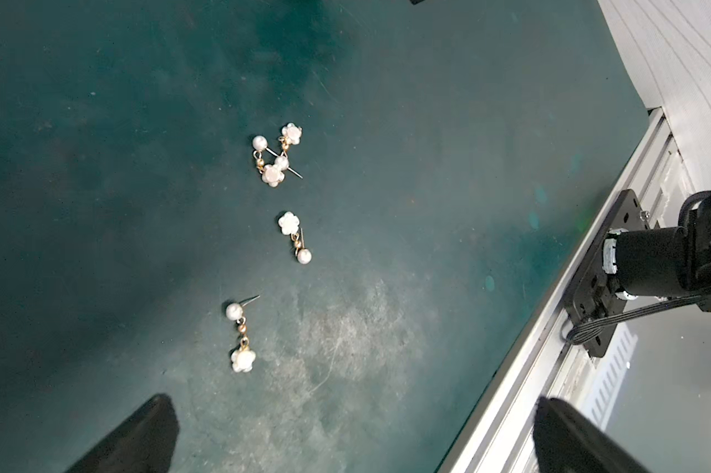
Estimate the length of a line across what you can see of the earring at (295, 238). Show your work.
Real span ≈ 2.9 cm
Endpoints: (285, 213), (306, 264)
Span in pixels = √((306 - 285)² + (264 - 213)²) = 55 px
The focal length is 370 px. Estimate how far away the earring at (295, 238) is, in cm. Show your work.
Distance = focal length × real span / span in pixels = 370 × 2.9 / 55 = 19.5 cm
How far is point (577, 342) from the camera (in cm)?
34.5
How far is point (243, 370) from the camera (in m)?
0.19
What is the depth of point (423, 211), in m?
0.27
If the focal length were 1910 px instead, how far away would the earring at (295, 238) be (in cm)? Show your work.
Distance = focal length × real span / span in pixels = 1910 × 2.9 / 55 = 100.7 cm
